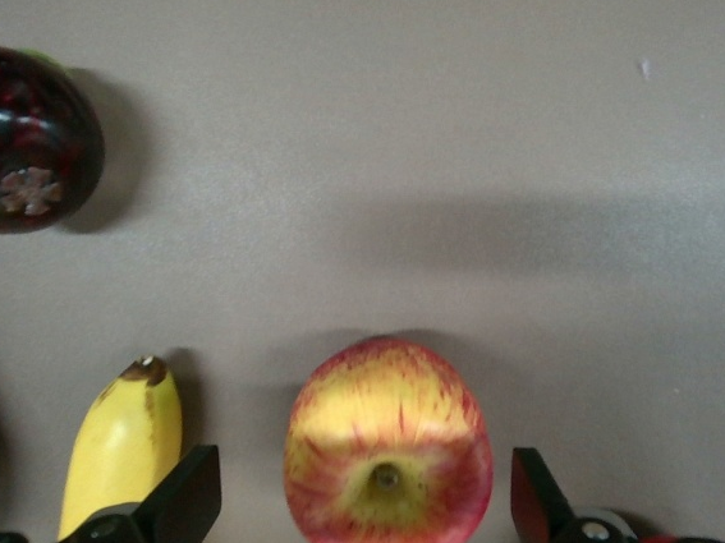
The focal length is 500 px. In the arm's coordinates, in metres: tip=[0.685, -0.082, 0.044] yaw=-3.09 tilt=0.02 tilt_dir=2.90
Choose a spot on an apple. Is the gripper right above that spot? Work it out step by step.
Apple: at (388, 474)
Going straight down, the gripper lands at: (365, 475)
Error right in the picture: about 0.007 m
Error up in the picture: about 0.006 m
Picture right, in the arm's axes = (cos(yaw), sin(yaw)) = (cos(-3.09), sin(-3.09)) = (-0.999, -0.052)
Picture up, in the arm's axes = (-sin(yaw), cos(yaw)) = (0.052, -0.999)
Move = error right * picture right + error up * picture up = 0.007 * (-0.999, -0.052) + 0.006 * (0.052, -0.999) = (-0.007, -0.006) m
Goal = tip + move = (0.685, -0.082) + (-0.007, -0.006) = (0.678, -0.088) m
Length of the move = sqrt((-0.007)^2 + (-0.006)^2) = 0.009 m
Lined up (within 0.02 m)? 0.009 < 0.02, so yes
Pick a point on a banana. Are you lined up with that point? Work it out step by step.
Banana: at (118, 450)
Going straight down, the gripper lands at: (365, 475)
Error right in the picture: about -0.089 m
Error up in the picture: about 0.006 m
Picture right, in the arm's axes = (cos(yaw), sin(yaw)) = (cos(-3.09), sin(-3.09)) = (-0.999, -0.052)
Picture up, in the arm's axes = (-sin(yaw), cos(yaw)) = (0.052, -0.999)
Move = error right * picture right + error up * picture up = -0.089 * (-0.999, -0.052) + 0.006 * (0.052, -0.999) = (0.089, -0.001) m
Goal = tip + move = (0.685, -0.082) + (0.089, -0.001) = (0.774, -0.083) m
Length of the move = sqrt(0.089^2 + (-0.001)^2) = 0.089 m
Lined up (within 0.02 m)? 0.089 >= 0.02, so no
